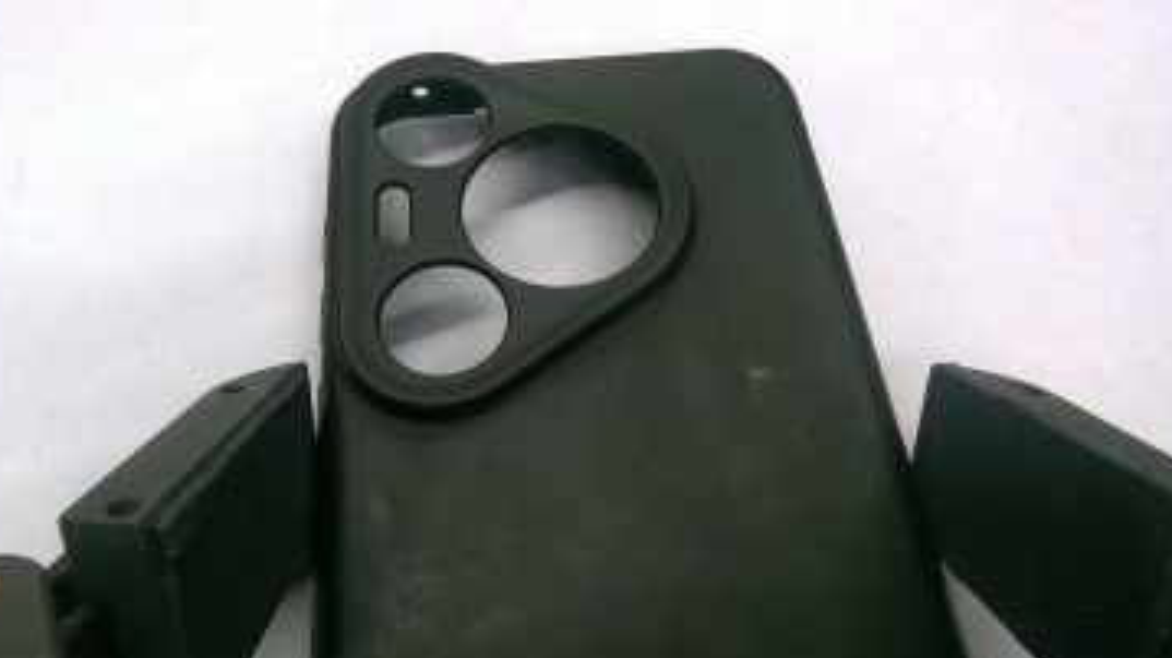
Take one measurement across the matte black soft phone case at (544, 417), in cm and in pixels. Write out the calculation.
True size ~ 7.2 cm
Endpoints: (325, 417), (892, 417)
Size in pixels = 892 - 325 = 567 px
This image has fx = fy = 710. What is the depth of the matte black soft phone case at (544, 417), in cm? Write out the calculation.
Distance from the camera = focal length * true size / size in pixels = 710 * 7.2 / 567 = 9.0 cm
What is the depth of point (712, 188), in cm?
10.6
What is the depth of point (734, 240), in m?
0.102
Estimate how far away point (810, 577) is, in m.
0.083
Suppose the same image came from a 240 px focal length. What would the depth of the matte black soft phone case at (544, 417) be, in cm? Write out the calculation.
Distance from the camera = focal length * true size / size in pixels = 240 * 7.2 / 567 = 3.0 cm
